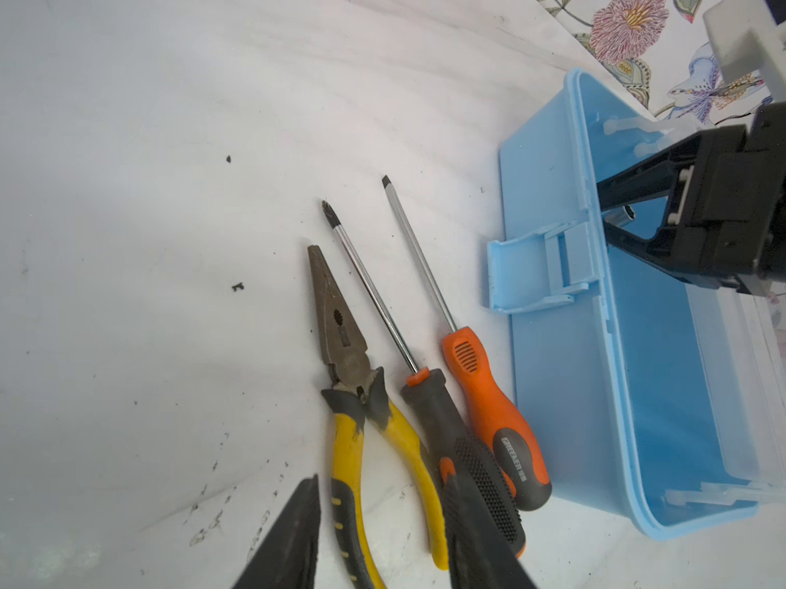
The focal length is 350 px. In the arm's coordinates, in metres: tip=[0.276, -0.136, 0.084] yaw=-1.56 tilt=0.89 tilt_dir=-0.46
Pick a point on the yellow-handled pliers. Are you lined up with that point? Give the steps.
Yellow-handled pliers: pixel (349, 375)
Going straight down, the gripper lands at: (298, 466)
Offset right in the picture ~ 0.018 m
Offset up in the picture ~ 0.038 m
Picture right, in the arm's axes = (cos(yaw), sin(yaw)) = (cos(-1.56), sin(-1.56)) = (0.011, -1.000)
Picture up, in the arm's axes = (-sin(yaw), cos(yaw)) = (1.000, 0.011)
Move = offset right * picture right + offset up * picture up = 0.018 * (0.011, -1.000) + 0.038 * (1.000, 0.011) = (0.038, -0.018) m
New position = tip + move = (0.276, -0.136) + (0.038, -0.018) = (0.314, -0.154) m
Length of the move = sqrt(0.038**2 + (-0.018)**2) = 0.042 m
Lined up (within 0.02 m)? 0.042 >= 0.02, so no
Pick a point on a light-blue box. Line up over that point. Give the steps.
Light-blue box: pixel (563, 375)
Going straight down, the gripper lands at: (298, 466)
Offset right in the picture ~ 0.140 m
Offset up in the picture ~ 0.040 m
Picture right, in the arm's axes = (cos(yaw), sin(yaw)) = (cos(-1.56), sin(-1.56)) = (0.011, -1.000)
Picture up, in the arm's axes = (-sin(yaw), cos(yaw)) = (1.000, 0.011)
Move = offset right * picture right + offset up * picture up = 0.140 * (0.011, -1.000) + 0.040 * (1.000, 0.011) = (0.042, -0.140) m
New position = tip + move = (0.276, -0.136) + (0.042, -0.140) = (0.318, -0.276) m
Length of the move = sqrt(0.042**2 + (-0.140)**2) = 0.146 m
Already lined up (within 0.02 m)? 0.146 >= 0.02, so no
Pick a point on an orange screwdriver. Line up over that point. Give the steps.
Orange screwdriver: pixel (488, 407)
Going straight down, the gripper lands at: (298, 466)
Offset right in the picture ~ 0.099 m
Offset up in the picture ~ 0.024 m
Picture right, in the arm's axes = (cos(yaw), sin(yaw)) = (cos(-1.56), sin(-1.56)) = (0.011, -1.000)
Picture up, in the arm's axes = (-sin(yaw), cos(yaw)) = (1.000, 0.011)
Move = offset right * picture right + offset up * picture up = 0.099 * (0.011, -1.000) + 0.024 * (1.000, 0.011) = (0.025, -0.099) m
New position = tip + move = (0.276, -0.136) + (0.025, -0.099) = (0.301, -0.235) m
Length of the move = sqrt(0.025**2 + (-0.099)**2) = 0.102 m
Already lined up (within 0.02 m)? 0.102 >= 0.02, so no
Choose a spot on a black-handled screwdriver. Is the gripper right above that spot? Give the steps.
Black-handled screwdriver: pixel (462, 444)
Going straight down, the gripper lands at: (298, 466)
Offset right in the picture ~ 0.076 m
Offset up in the picture ~ 0.006 m
Picture right, in the arm's axes = (cos(yaw), sin(yaw)) = (cos(-1.56), sin(-1.56)) = (0.011, -1.000)
Picture up, in the arm's axes = (-sin(yaw), cos(yaw)) = (1.000, 0.011)
Move = offset right * picture right + offset up * picture up = 0.076 * (0.011, -1.000) + 0.006 * (1.000, 0.011) = (0.007, -0.076) m
New position = tip + move = (0.276, -0.136) + (0.007, -0.076) = (0.283, -0.212) m
Length of the move = sqrt(0.007**2 + (-0.076)**2) = 0.076 m
Lined up (within 0.02 m)? 0.076 >= 0.02, so no
